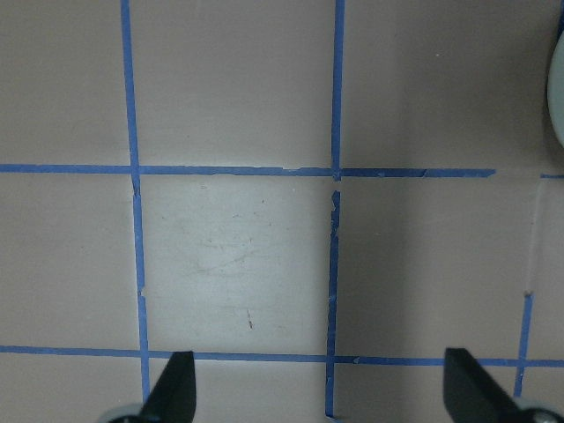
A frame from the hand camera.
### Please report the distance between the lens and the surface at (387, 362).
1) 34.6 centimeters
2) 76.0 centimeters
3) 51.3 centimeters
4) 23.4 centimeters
3

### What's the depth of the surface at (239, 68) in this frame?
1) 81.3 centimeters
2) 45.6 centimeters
2

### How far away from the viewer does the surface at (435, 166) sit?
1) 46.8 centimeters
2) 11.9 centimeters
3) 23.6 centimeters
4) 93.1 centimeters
1

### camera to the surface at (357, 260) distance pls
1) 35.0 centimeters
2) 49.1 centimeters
2

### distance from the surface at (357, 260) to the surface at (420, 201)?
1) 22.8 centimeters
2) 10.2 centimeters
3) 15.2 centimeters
2

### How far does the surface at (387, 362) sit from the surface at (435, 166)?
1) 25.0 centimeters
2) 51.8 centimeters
1

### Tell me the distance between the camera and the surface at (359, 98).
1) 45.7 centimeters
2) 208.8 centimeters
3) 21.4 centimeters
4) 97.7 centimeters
1

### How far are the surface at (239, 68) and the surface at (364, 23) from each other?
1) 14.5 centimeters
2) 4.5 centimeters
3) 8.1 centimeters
1

